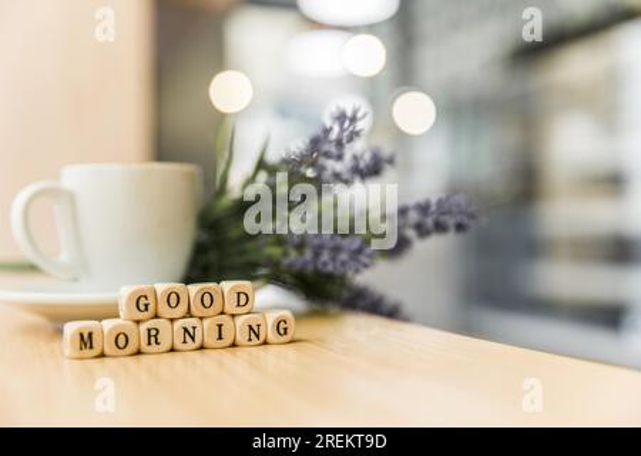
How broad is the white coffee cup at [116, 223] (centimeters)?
7.0 centimeters
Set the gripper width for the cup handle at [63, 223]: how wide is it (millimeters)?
36 millimeters
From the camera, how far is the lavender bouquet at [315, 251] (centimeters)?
64.7 centimeters
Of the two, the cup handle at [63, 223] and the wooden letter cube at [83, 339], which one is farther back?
The cup handle
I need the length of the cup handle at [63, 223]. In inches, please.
2.3 inches
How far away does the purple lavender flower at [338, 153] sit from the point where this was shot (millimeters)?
619 millimeters
